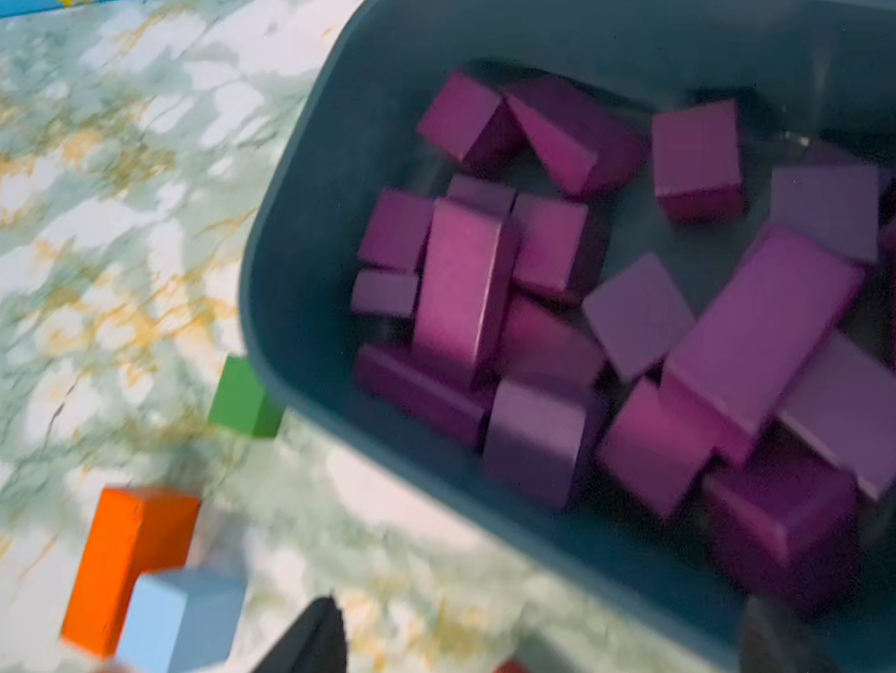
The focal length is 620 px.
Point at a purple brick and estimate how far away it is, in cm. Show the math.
Pixel: (635, 310)
Opposite edges: (598, 341), (679, 292)
Size in the image = √((679 − 598)² + (341 − 292)²) = 95 px
True size ≈ 3.0 cm
Distance = focal length × true size ÷ size in the image = 620 × 3.0 ÷ 95 = 19.6 cm
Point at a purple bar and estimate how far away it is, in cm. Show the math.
Pixel: (864, 418)
Opposite edges: (825, 459), (891, 371)
Size in the image = √((891 − 825)² + (459 − 371)²) = 110 px
True size ≈ 2.9 cm
Distance = focal length × true size ÷ size in the image = 620 × 2.9 ÷ 110 = 16.3 cm
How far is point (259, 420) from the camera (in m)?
0.268
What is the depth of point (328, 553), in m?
0.253
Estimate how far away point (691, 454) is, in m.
0.185
